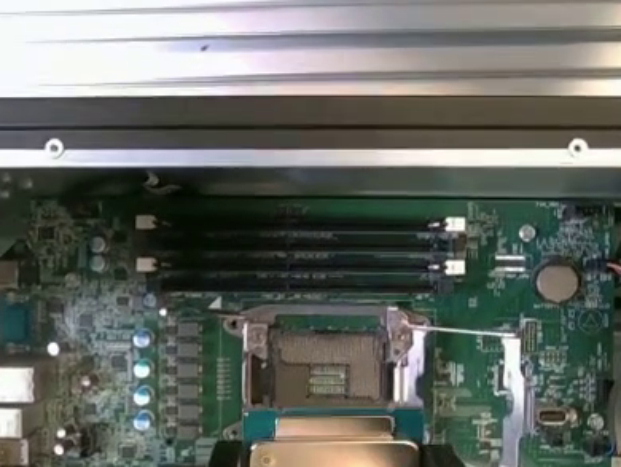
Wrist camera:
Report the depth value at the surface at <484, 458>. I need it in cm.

about 30.9 cm

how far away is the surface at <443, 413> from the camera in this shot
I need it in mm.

about 311 mm

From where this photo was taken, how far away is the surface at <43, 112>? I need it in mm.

about 163 mm

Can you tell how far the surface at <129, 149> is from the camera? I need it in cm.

about 16.3 cm

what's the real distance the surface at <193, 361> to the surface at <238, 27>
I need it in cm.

about 18.0 cm

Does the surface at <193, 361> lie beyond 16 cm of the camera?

yep

